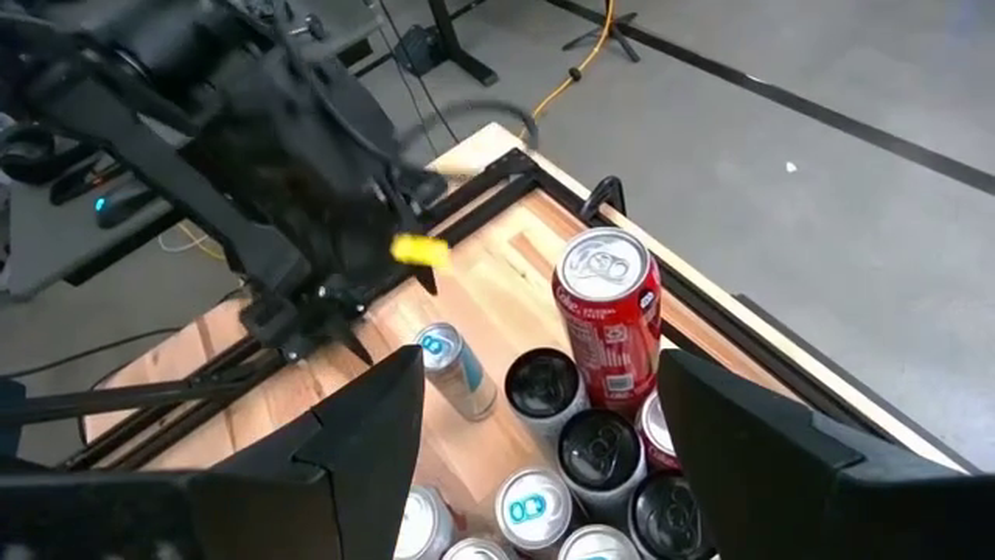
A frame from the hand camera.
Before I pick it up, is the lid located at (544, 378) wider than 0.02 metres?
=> Yes.
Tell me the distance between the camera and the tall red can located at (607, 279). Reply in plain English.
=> The depth of the tall red can located at (607, 279) is 0.287 metres.
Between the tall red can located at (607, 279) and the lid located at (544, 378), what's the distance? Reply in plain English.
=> The distance of the tall red can located at (607, 279) from the lid located at (544, 378) is about 0.107 metres.
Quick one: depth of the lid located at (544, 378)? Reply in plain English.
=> The photo places the lid located at (544, 378) at a depth of 0.361 metres.
